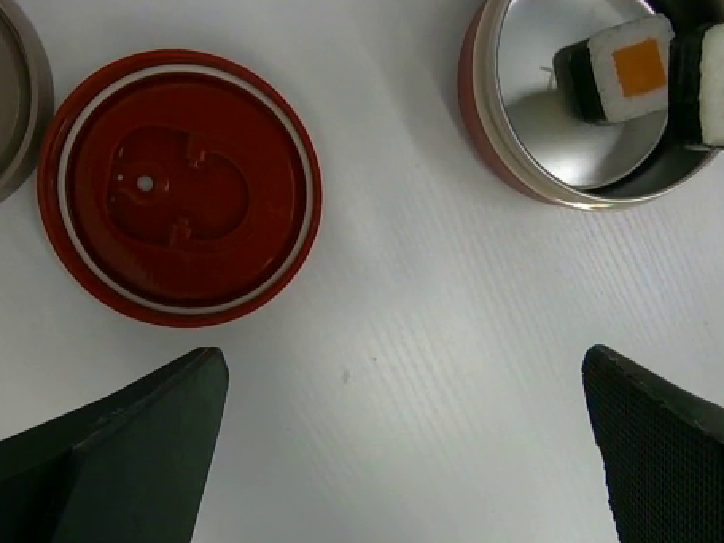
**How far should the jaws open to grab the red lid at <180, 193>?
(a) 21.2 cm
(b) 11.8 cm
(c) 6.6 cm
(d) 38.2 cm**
(b) 11.8 cm

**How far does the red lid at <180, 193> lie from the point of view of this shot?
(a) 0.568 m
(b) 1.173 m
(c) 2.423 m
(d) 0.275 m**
(d) 0.275 m

